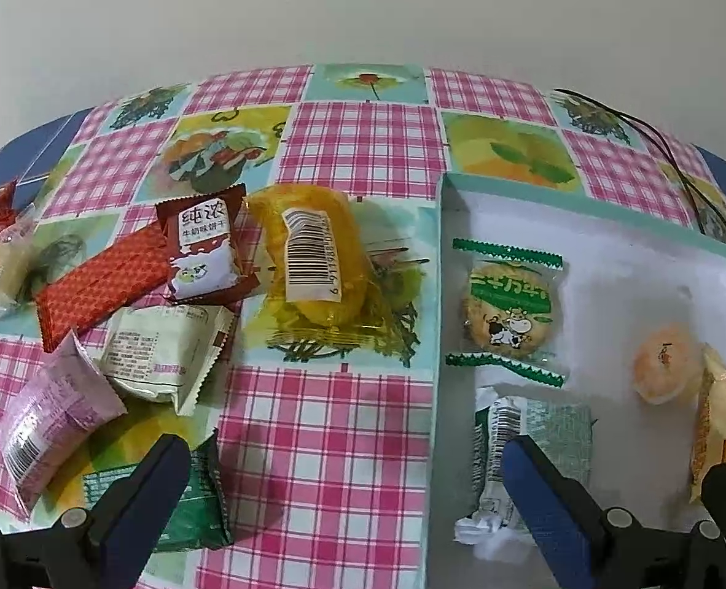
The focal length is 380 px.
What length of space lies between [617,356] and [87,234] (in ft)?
1.260

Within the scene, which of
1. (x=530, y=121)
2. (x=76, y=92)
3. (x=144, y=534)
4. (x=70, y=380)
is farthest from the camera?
(x=76, y=92)

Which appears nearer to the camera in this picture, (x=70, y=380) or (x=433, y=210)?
(x=70, y=380)

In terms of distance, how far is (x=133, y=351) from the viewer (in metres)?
0.170

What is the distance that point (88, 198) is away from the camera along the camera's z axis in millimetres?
263

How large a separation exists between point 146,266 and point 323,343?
0.128 m

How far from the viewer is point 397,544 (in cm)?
14.0

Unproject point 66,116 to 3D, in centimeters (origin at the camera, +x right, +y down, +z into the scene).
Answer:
(-43.0, -28.1, 38.5)

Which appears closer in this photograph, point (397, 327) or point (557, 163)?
point (397, 327)

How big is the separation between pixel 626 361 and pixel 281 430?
7.81 inches

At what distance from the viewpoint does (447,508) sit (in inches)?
5.73

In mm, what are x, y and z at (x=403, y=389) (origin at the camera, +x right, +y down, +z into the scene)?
(20, 46, 179)

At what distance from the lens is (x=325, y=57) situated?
14.01 inches

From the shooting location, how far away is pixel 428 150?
0.882ft

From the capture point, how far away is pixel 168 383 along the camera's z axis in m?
0.159

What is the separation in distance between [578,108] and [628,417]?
12.88 inches

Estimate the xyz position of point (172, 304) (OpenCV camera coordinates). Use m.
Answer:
(-0.103, 0.004, 0.187)

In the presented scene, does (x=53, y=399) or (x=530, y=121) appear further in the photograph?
(x=530, y=121)

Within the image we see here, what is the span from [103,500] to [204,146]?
0.948 feet

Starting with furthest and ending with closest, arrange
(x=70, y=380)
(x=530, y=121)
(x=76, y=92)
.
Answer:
(x=76, y=92), (x=530, y=121), (x=70, y=380)

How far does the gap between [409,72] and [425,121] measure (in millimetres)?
98

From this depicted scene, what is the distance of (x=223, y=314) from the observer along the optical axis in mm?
193

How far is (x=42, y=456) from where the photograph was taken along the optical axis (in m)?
0.126
